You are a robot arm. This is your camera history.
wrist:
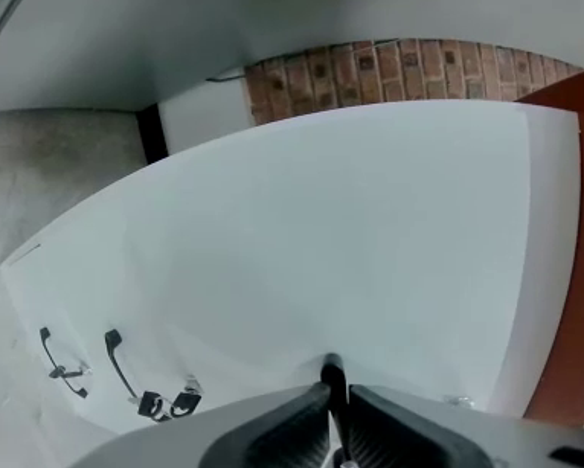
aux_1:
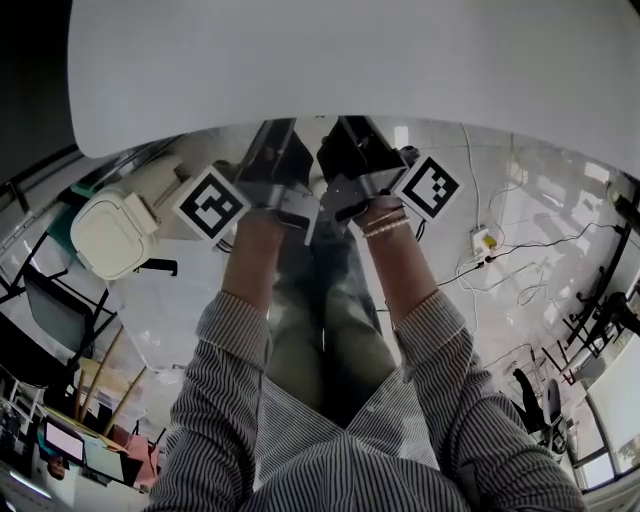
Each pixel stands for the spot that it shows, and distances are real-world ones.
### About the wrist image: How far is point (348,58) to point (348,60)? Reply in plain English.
The real-world distance between point (348,58) and point (348,60) is approximately 0.5 cm.

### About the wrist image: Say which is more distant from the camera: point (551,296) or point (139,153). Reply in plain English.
Of point (551,296) and point (139,153), the more remote from the camera is point (139,153).

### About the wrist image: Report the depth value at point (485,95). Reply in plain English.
The z-distance from the camera to point (485,95) is 48.1 cm.

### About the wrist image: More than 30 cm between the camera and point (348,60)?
yes

